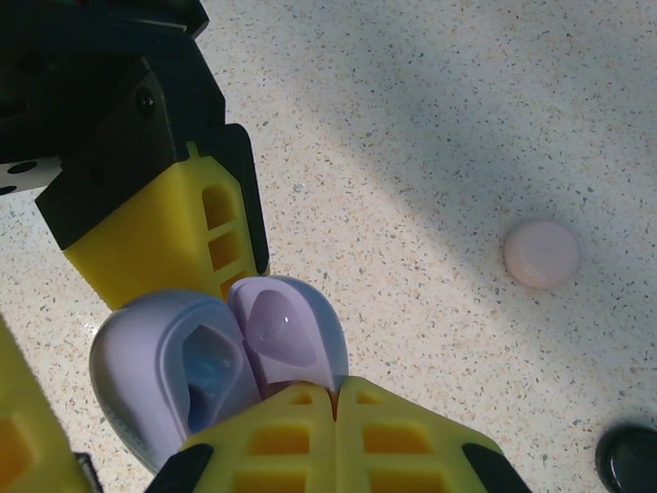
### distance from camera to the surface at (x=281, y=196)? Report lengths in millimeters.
Roughly 315 mm.

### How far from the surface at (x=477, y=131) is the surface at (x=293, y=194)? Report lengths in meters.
approx 0.153 m

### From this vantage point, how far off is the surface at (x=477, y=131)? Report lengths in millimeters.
I'd say 315 mm.

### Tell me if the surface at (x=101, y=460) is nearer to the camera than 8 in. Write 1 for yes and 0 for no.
0

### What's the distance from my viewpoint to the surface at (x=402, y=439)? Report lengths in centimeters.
Looks like 7.2 cm.

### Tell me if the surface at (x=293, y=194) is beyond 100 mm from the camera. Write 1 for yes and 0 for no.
1

